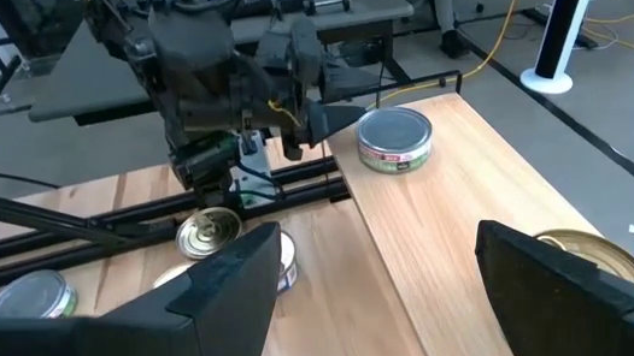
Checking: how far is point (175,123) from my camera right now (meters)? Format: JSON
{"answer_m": 0.41}

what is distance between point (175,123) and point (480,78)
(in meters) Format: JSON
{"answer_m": 2.47}

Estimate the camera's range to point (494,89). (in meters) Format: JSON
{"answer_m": 2.36}

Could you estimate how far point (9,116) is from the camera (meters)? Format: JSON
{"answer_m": 2.68}

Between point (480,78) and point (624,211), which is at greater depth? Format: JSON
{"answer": "point (480,78)"}

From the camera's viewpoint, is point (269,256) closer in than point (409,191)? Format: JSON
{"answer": true}

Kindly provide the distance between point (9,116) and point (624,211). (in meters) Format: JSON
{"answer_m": 3.56}

